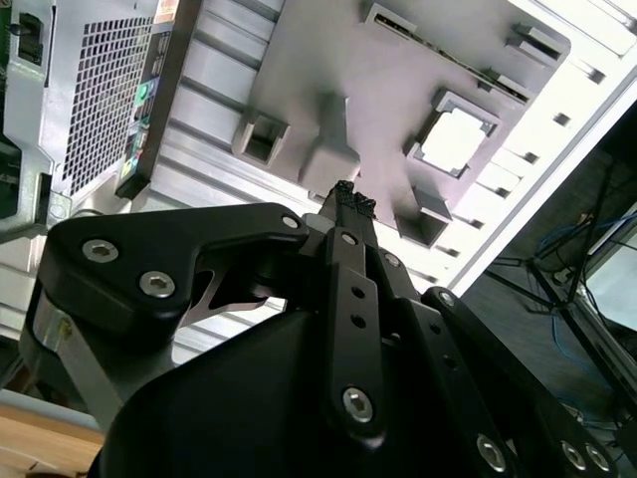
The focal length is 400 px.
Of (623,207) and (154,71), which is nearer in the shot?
(154,71)

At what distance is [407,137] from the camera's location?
350 mm

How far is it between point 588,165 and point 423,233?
3.782ft

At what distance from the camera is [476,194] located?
0.384m

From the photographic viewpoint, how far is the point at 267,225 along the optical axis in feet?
0.353

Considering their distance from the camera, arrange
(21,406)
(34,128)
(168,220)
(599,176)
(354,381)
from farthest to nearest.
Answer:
(599,176)
(21,406)
(34,128)
(168,220)
(354,381)

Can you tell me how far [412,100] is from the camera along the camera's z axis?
1.090 ft

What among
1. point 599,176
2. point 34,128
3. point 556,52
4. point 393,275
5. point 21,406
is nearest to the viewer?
point 393,275

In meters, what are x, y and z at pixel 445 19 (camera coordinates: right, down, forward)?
(0.099, -0.167, 0.300)

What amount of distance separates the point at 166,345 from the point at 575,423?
0.091 metres

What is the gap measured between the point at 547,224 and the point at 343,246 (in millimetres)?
1465

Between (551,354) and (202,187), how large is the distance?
1762 millimetres

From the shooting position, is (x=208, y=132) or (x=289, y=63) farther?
(x=208, y=132)

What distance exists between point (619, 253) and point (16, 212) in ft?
4.948

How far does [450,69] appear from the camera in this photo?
31.8cm

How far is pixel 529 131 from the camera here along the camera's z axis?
0.349m

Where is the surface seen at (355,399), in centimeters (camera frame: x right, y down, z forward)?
(0.6, 2.7, 6.5)

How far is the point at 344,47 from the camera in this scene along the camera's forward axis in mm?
314

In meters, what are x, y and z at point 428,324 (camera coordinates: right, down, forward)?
(0.027, 0.021, 0.094)

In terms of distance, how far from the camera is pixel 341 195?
0.529ft

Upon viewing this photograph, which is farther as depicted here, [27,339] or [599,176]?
[599,176]

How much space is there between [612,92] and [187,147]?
0.375 metres

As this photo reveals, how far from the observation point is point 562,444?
79mm
